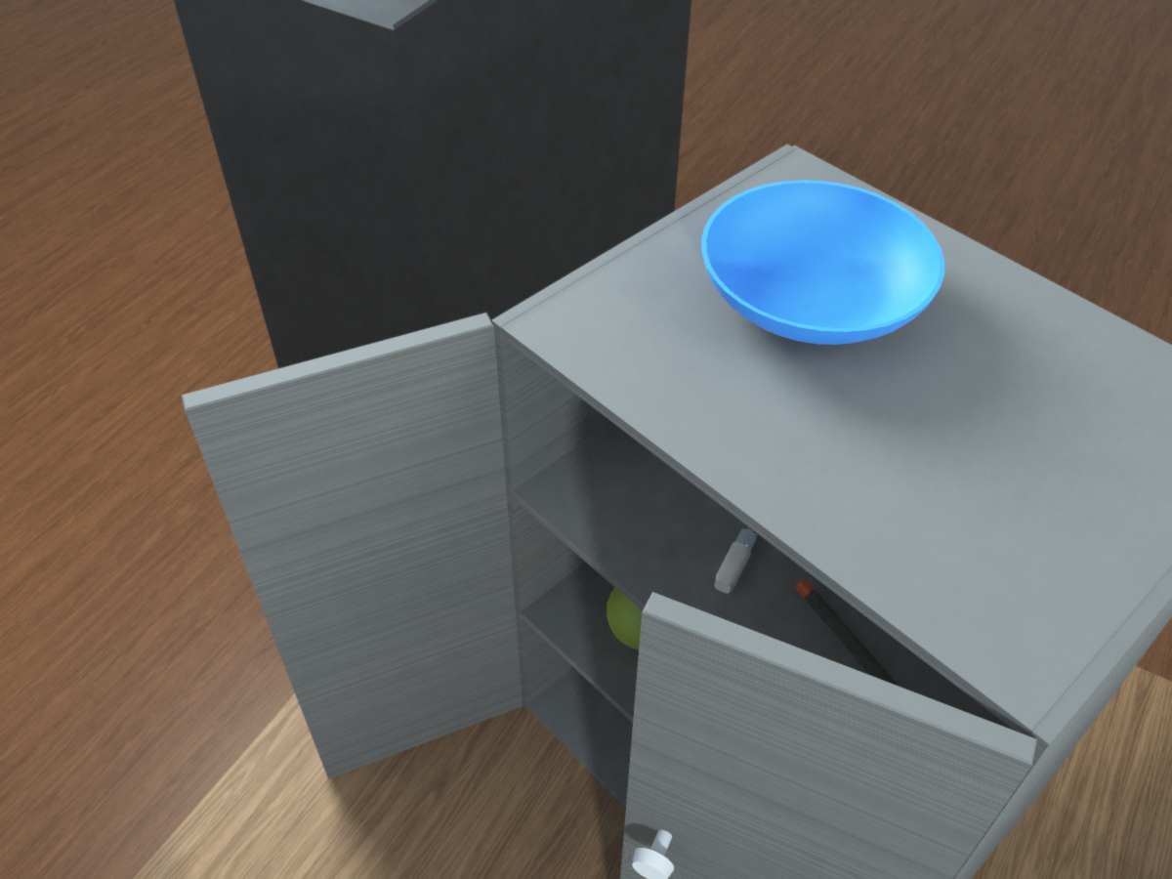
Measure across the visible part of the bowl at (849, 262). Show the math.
Actual size ≈ 14.9 cm
Opposite edges: (704, 262), (943, 262)
Size in pixels = 943 - 704 = 239 px
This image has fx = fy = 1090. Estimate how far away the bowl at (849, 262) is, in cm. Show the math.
Depth = focal length · actual size / size in pixels = 1090 · 14.9 / 239 = 68.0 cm
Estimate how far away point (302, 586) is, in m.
0.80
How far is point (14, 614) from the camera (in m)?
2.14
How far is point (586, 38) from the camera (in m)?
1.71
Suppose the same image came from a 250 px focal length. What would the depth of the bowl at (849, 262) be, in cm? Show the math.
Depth = focal length · actual size / size in pixels = 250 · 14.9 / 239 = 15.6 cm
